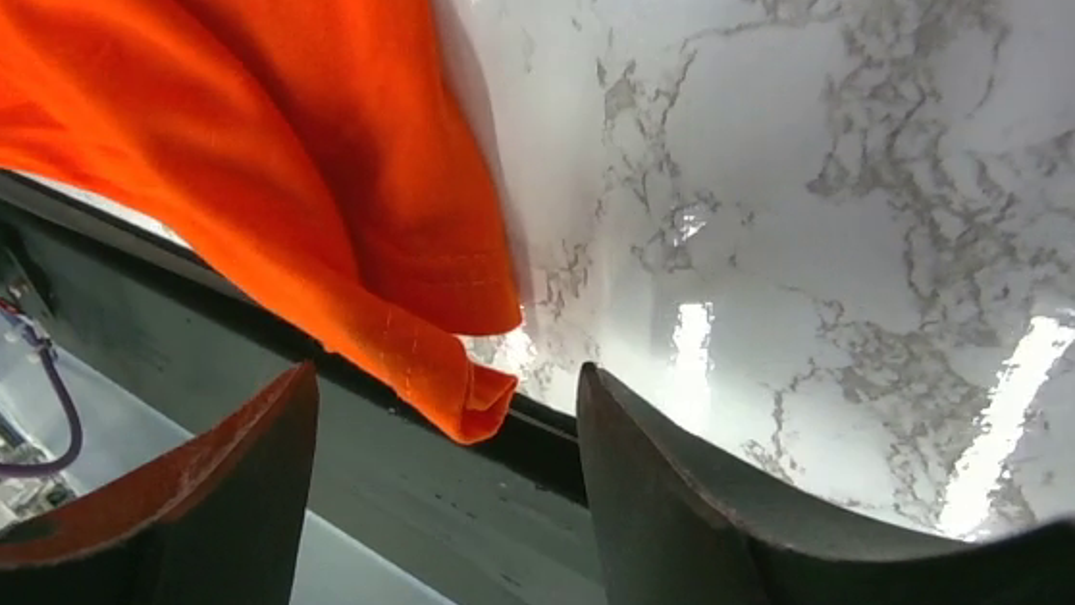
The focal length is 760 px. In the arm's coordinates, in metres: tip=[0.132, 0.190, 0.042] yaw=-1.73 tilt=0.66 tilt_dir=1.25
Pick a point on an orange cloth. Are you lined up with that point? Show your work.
Orange cloth: pixel (160, 12)
Going straight down, the gripper lands at: (478, 350)
Offset right in the image: about -0.079 m
Offset up in the image: about 0.052 m
Image right, in the arm's axes = (cos(yaw), sin(yaw)) = (cos(-1.73), sin(-1.73)) = (-0.159, -0.987)
Image up, in the arm's axes = (-sin(yaw), cos(yaw)) = (0.987, -0.159)
Move = offset right * image right + offset up * image up = -0.079 * (-0.159, -0.987) + 0.052 * (0.987, -0.159) = (0.064, 0.070) m
Goal = tip + move = (0.132, 0.190) + (0.064, 0.070) = (0.196, 0.260) m
Length of the move = sqrt(0.064^2 + 0.070^2) = 0.095 m
Lined up (within 0.02 m)? 0.095 >= 0.02, so no
